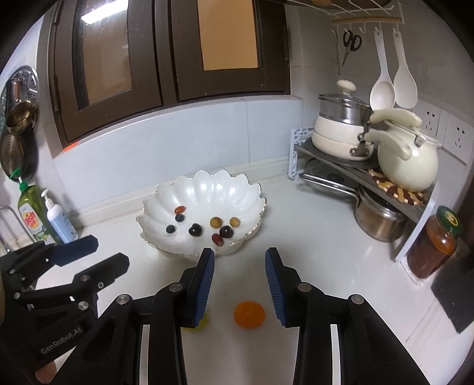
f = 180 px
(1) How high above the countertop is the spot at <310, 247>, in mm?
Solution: It's 0 mm up.
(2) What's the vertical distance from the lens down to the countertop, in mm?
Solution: It's 294 mm up.
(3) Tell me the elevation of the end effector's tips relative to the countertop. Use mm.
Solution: I'd estimate 186 mm.
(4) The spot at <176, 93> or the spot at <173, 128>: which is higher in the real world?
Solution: It's the spot at <176, 93>.
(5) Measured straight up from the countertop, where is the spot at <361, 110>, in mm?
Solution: It's 259 mm up.
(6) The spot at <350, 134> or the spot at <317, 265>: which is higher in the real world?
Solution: The spot at <350, 134> is higher.
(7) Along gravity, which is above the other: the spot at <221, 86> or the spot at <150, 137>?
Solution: The spot at <221, 86> is higher.
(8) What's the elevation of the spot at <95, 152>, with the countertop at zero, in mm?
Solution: Its height is 208 mm.
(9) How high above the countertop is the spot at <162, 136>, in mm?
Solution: Its height is 193 mm.
